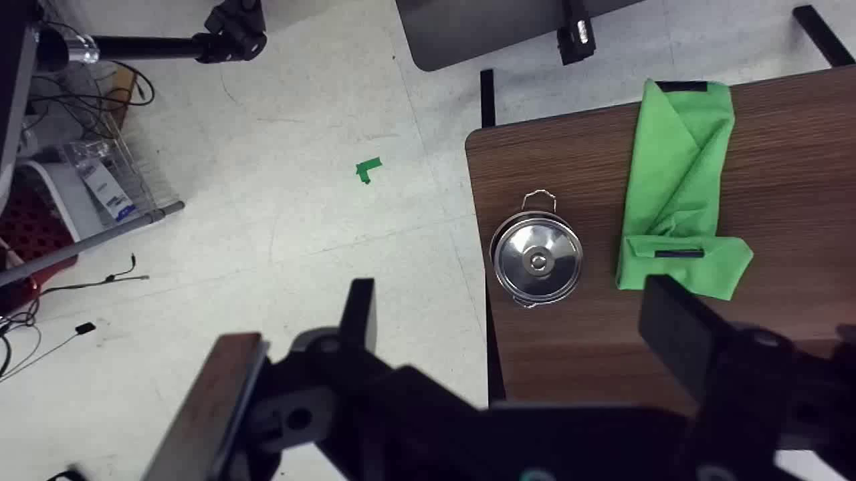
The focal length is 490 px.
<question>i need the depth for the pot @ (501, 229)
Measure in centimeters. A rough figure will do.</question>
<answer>58cm</answer>
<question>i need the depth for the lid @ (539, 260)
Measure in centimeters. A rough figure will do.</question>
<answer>57cm</answer>
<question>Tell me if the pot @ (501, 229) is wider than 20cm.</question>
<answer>No</answer>
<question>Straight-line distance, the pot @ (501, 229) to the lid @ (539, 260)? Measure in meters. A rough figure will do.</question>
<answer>0.06m</answer>
